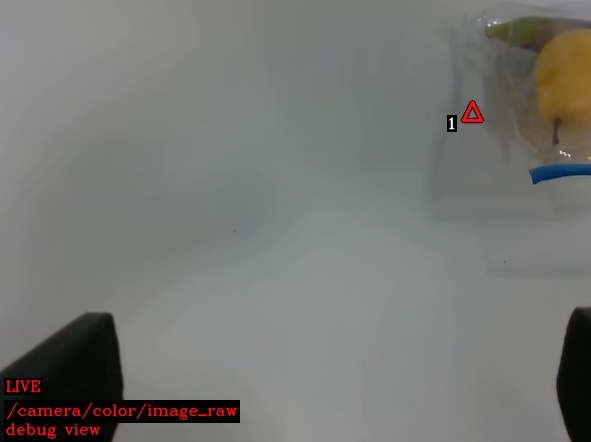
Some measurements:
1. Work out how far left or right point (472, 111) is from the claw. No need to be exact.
I need to move sideways to line up with point (472, 111), and the move is 0.12 m right.
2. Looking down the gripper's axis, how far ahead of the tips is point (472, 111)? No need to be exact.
In the pointing direction, the distance still to close between the jaws and point (472, 111) is 0.39 m.
